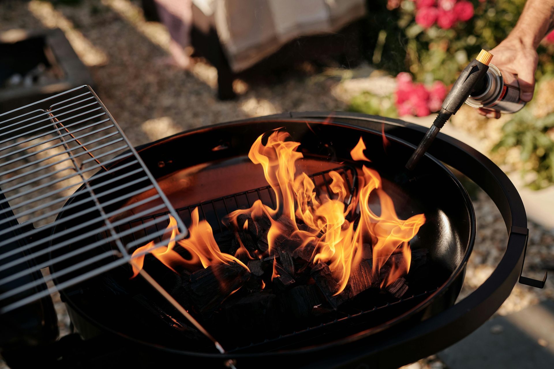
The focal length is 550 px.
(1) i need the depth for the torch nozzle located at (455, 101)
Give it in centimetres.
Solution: 75.1
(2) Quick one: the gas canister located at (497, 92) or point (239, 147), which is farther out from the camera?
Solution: point (239, 147)
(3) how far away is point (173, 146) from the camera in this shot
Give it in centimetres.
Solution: 90.9
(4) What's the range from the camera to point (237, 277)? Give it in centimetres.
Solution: 78.2
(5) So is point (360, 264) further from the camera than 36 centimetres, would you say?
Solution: Yes
